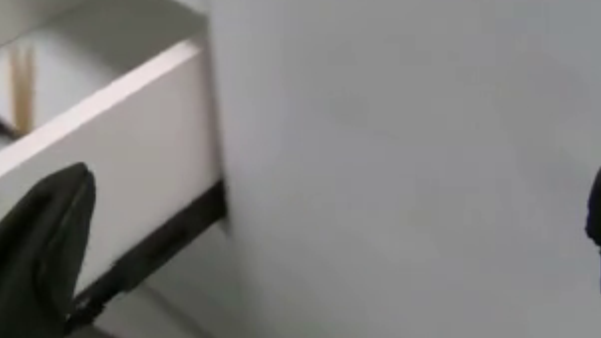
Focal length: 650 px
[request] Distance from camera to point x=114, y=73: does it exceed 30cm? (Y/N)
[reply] Y
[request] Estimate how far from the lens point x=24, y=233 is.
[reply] Maybe 10.1cm.
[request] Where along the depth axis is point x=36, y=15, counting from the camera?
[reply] It's roughly 66.0cm from the lens.
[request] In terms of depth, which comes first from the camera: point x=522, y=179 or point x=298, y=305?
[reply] Point x=522, y=179 is nearer the lens.
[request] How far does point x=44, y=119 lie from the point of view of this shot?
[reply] I'd say 56.7cm.
